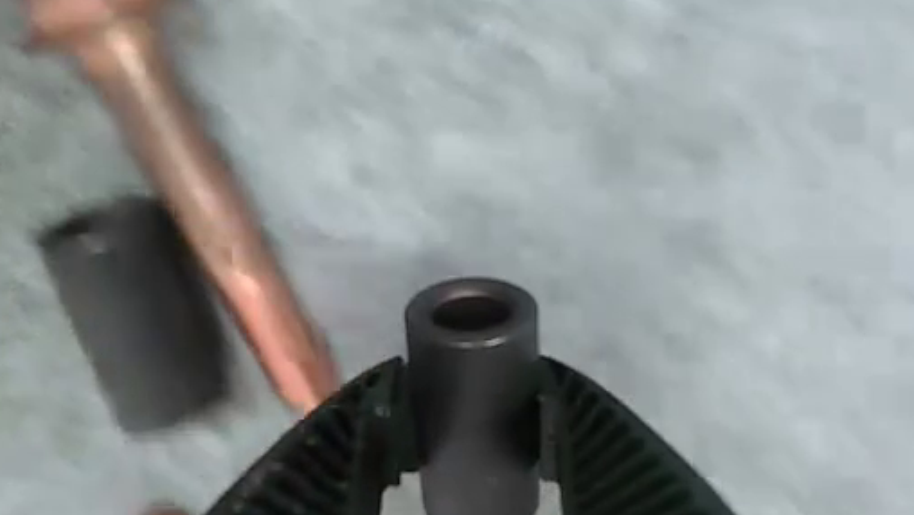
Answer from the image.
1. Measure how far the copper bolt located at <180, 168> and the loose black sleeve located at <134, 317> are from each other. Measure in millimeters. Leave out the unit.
23
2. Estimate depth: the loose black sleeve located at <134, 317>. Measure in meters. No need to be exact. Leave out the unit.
0.12
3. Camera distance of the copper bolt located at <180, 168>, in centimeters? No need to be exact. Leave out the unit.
12
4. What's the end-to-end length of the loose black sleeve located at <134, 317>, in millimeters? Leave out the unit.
37
